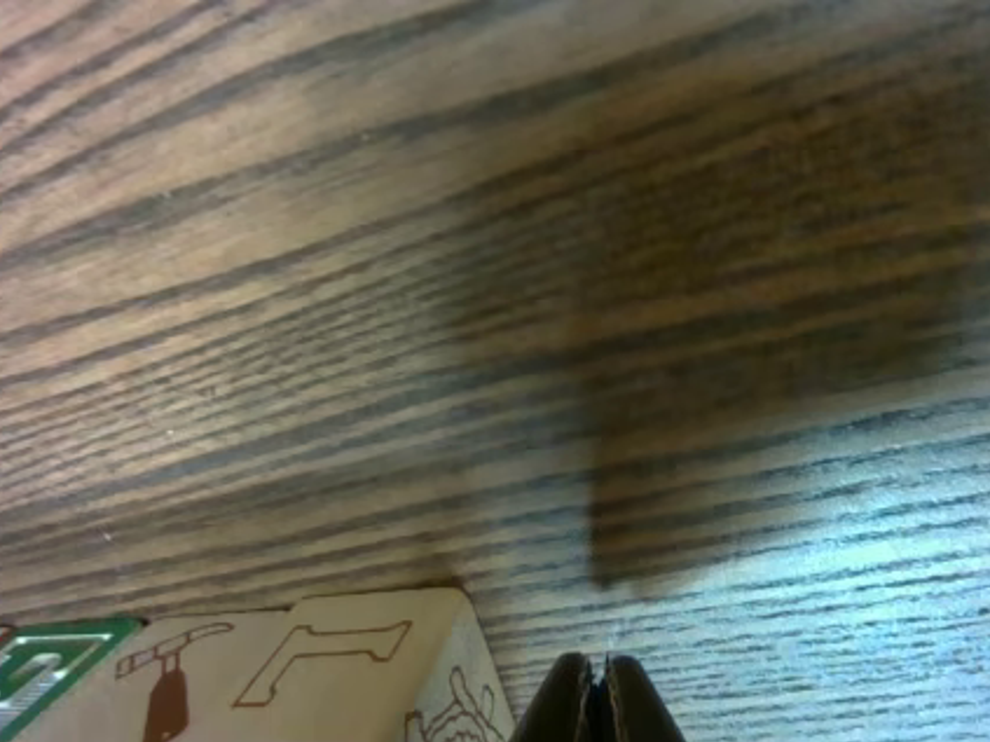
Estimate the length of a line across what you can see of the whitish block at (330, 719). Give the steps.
Actual size ≈ 4.2 cm
Opposite edges: (193, 729), (506, 708)
Size in pixels = √((506 − 193)² + (729 − 708)²) = 314 px
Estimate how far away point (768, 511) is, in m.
0.097
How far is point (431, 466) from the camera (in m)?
0.104
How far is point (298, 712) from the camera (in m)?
0.096
